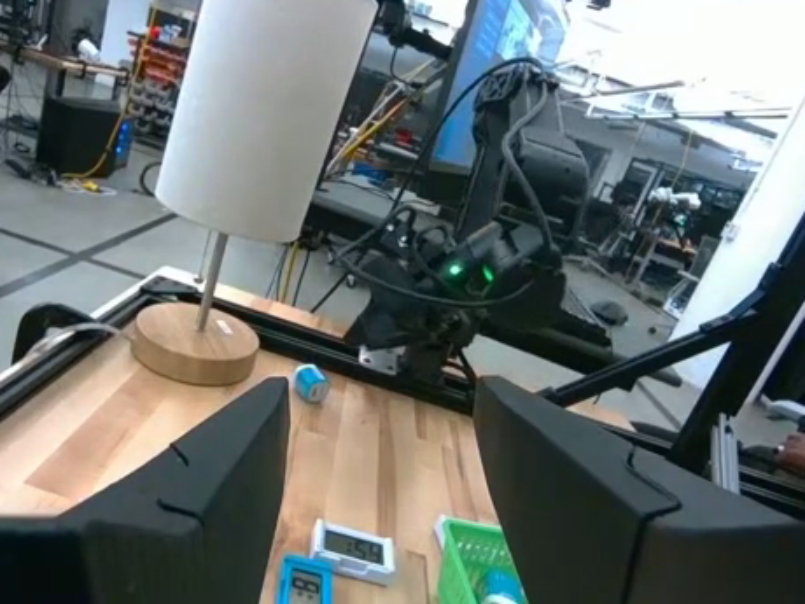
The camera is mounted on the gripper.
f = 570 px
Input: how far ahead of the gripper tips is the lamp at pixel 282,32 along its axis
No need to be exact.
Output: 43 centimeters
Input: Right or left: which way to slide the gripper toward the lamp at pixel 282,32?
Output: left
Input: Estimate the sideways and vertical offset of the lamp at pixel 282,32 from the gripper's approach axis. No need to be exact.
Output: left: 6 centimeters; up: 10 centimeters
